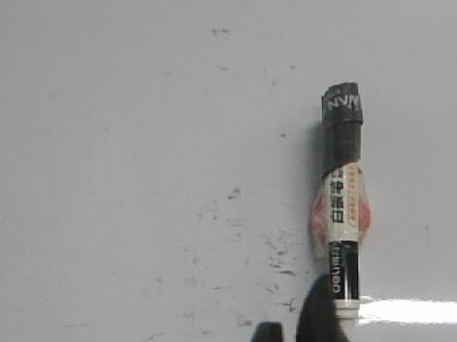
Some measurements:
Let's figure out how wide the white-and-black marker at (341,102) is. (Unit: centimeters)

1.7 centimeters

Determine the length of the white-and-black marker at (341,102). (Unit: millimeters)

114 millimeters

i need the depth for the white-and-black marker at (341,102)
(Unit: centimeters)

32.4 centimeters

